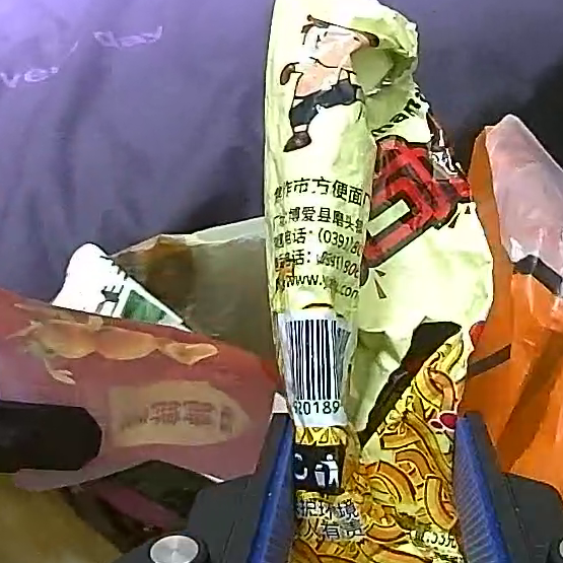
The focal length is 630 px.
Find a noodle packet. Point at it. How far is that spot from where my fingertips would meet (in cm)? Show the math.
Where the fingertips would meet: pixel (379, 448), depth ~ 12.9 cm
Noodle packet: pixel (381, 257), depth ~ 12.6 cm
Forward = object depth - fingertip depth = 12.6 - 12.9 = -0.3 cm
Right of the fingertips ~ 0.0 cm
Down from the fingertips ~ -4.0 cm
Total distance = sqrt(forward**2 + right**2 + down**2) = sqrt((-0.3)**2 + 0.0**2 + (-4.0)**2) = 4.0 cm
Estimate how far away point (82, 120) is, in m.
0.340
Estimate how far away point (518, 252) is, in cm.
14.5
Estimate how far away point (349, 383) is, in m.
0.113
